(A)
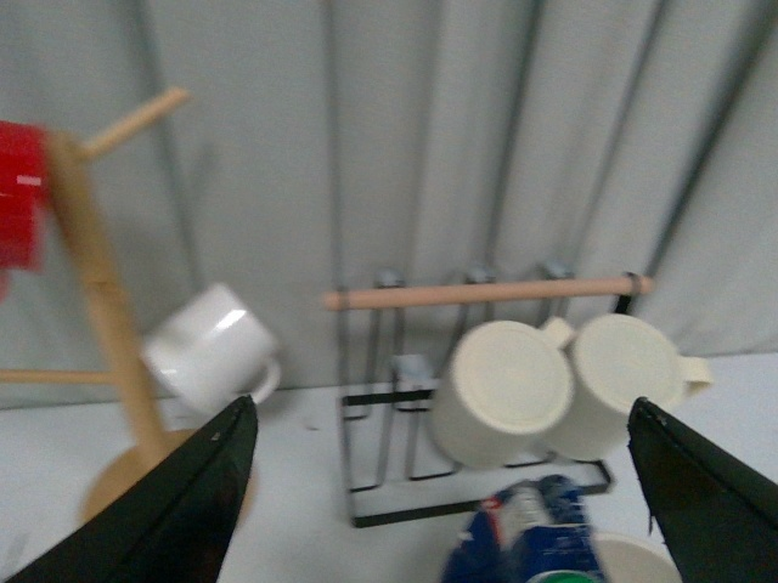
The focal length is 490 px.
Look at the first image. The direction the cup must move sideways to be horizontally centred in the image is right.
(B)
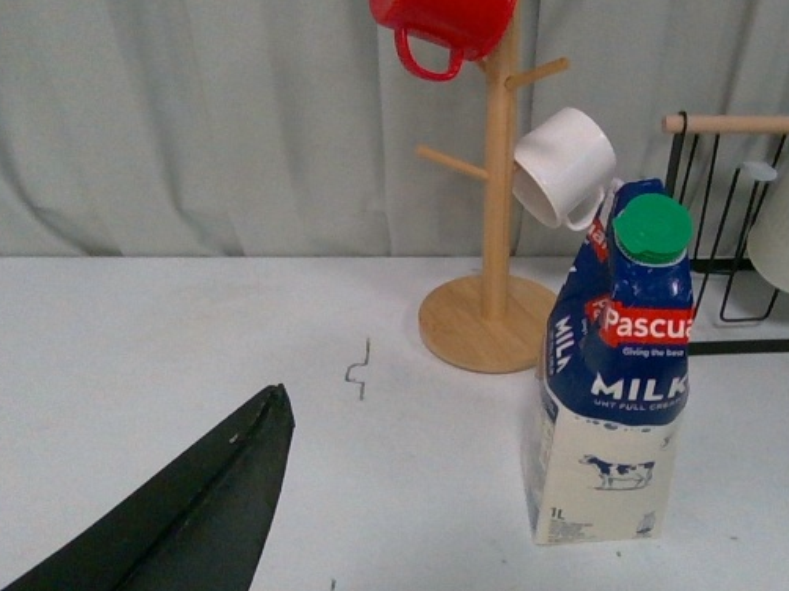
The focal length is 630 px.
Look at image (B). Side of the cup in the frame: right.
